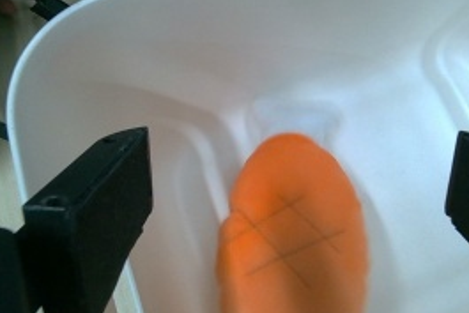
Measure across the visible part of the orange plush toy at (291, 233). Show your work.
Real size ≈ 7.1 cm
Edge pixels: (220, 233), (365, 233)
Size in pixels = 365 − 220 = 145 px
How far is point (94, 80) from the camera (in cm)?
15.1
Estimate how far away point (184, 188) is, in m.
0.245
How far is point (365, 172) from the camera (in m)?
0.254
